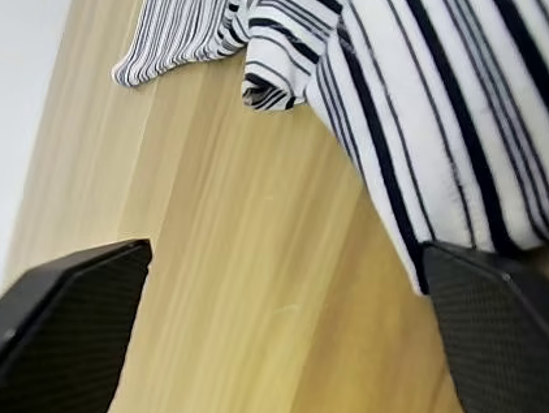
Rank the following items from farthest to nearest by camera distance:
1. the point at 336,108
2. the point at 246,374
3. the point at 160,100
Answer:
the point at 160,100, the point at 246,374, the point at 336,108

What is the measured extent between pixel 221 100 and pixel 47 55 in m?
0.53

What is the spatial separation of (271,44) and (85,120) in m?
0.36

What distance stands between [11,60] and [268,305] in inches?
24.43

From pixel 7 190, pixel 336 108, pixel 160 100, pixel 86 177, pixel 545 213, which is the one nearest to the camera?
pixel 545 213

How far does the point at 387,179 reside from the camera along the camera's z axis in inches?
4.10

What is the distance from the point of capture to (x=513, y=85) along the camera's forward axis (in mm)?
90

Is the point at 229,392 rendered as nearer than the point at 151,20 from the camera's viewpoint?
Yes

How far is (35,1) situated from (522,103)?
2.269ft

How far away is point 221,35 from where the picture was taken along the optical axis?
8.44 inches

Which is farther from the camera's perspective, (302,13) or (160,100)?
(160,100)

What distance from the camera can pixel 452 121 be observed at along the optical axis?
3.73 inches

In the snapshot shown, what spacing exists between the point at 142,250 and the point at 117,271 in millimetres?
14

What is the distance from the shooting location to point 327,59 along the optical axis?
0.392ft

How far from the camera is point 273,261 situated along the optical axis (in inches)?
6.43

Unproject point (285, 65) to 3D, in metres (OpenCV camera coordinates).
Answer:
(0.004, -0.047, 0.132)

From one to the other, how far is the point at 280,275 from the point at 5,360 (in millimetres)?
112

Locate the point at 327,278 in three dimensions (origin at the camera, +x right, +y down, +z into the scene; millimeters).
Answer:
(19, 25, 140)

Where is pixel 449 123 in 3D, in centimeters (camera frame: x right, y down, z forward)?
(4.2, -2.0, 9.5)

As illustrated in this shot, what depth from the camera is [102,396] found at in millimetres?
77

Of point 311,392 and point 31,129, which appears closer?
point 311,392

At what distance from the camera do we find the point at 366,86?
0.11 meters

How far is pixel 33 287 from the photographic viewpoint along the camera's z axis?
0.07 meters
